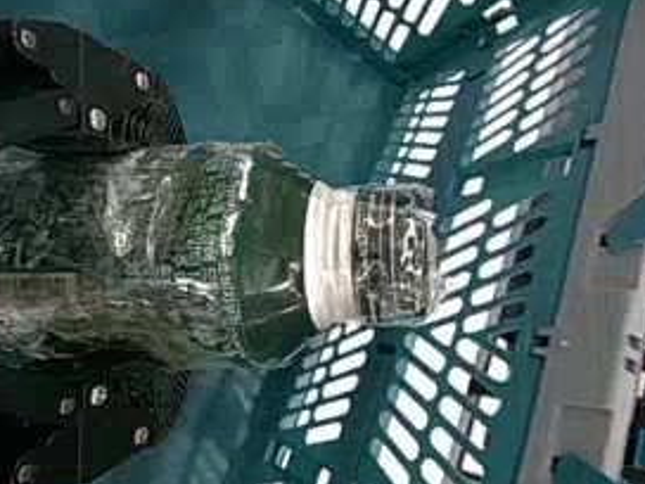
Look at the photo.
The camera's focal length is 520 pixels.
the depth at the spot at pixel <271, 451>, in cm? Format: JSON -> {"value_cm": 33.0}
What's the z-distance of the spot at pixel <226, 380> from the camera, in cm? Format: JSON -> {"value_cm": 33.8}
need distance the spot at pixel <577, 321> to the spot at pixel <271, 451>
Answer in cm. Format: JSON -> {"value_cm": 22.3}
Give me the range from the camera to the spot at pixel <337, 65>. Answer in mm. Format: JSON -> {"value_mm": 394}
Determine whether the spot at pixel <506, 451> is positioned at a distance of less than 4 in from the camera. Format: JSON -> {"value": false}
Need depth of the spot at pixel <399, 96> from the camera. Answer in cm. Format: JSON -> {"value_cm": 41.6}
